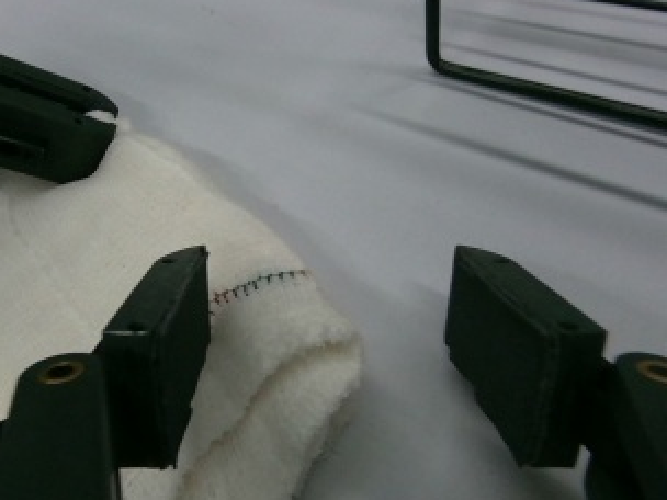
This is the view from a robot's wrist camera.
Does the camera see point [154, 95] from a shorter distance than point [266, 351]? No.
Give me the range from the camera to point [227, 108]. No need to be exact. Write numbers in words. Seventeen centimetres.
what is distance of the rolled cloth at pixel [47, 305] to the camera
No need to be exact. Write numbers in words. Twelve centimetres.
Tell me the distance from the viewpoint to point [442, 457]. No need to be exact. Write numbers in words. Ten centimetres.
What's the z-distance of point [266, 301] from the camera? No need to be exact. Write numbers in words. Ten centimetres.
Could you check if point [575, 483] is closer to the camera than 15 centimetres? Yes.
